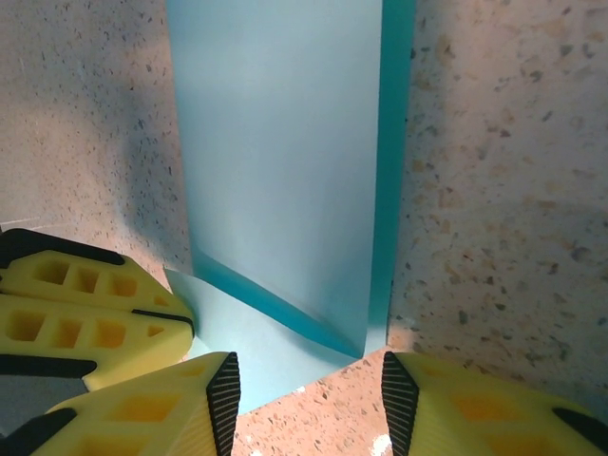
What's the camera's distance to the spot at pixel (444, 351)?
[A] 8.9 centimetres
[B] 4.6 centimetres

A

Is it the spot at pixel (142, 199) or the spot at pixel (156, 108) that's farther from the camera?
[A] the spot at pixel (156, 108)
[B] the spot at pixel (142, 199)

B

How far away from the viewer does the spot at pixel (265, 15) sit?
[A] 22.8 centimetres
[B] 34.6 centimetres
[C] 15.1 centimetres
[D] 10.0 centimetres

D

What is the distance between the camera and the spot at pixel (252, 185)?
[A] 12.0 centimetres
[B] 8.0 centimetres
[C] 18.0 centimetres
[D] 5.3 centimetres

A

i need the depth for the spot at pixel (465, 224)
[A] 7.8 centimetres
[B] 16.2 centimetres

A

